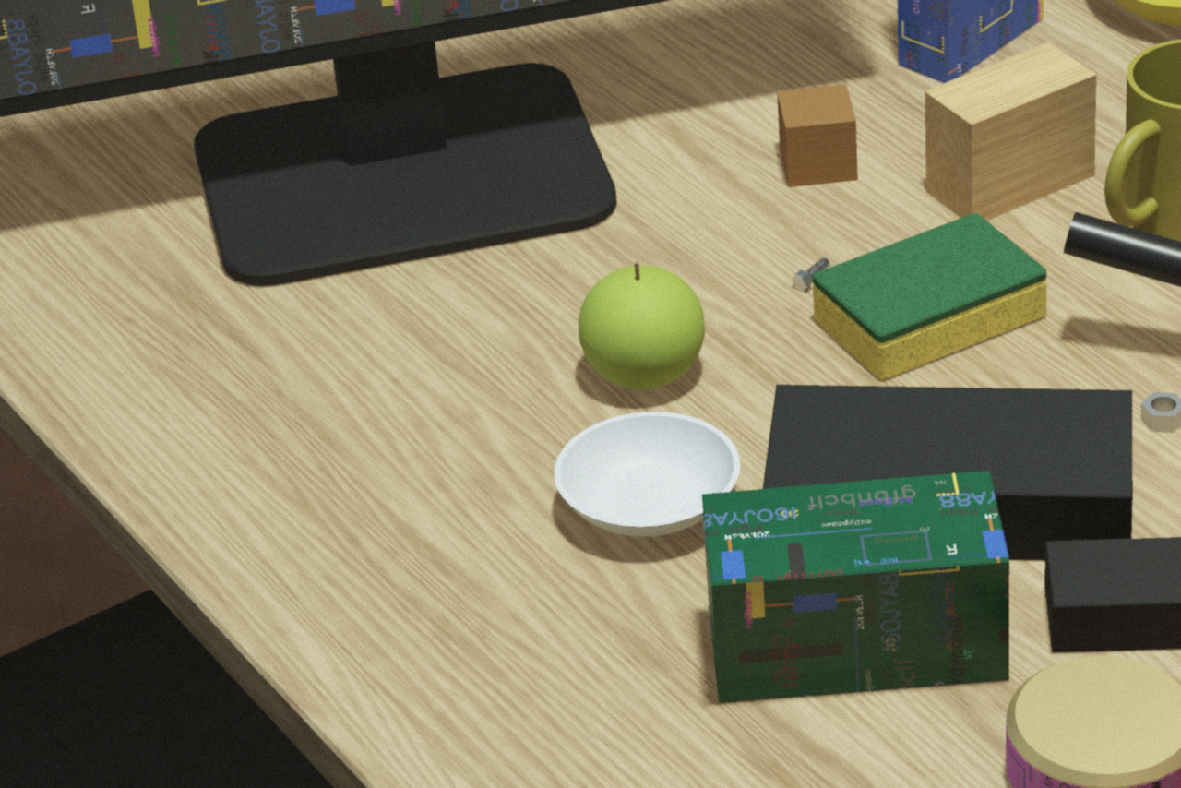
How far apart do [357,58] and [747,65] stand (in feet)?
0.81

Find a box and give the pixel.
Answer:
(856,587)

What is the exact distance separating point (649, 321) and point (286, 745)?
85.0cm

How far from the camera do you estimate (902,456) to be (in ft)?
5.49

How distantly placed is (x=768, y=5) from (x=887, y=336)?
1.272 ft

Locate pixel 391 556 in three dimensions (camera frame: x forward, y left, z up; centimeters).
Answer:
(170.5, 9.6, -7.9)

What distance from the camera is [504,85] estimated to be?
6.660 feet

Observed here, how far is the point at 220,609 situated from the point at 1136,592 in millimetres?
433

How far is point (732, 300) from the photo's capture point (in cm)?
185.8

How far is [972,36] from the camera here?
2015mm

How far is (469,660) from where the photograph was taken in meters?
1.64

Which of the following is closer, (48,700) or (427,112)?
(427,112)

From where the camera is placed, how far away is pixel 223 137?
2.00 m

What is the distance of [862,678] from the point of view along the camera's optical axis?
1596 millimetres

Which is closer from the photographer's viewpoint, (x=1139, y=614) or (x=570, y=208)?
(x=1139, y=614)

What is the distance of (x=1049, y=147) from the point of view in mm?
1899

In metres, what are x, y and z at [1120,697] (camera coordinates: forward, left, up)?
(1.535, -0.232, -0.132)

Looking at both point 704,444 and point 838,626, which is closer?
point 838,626
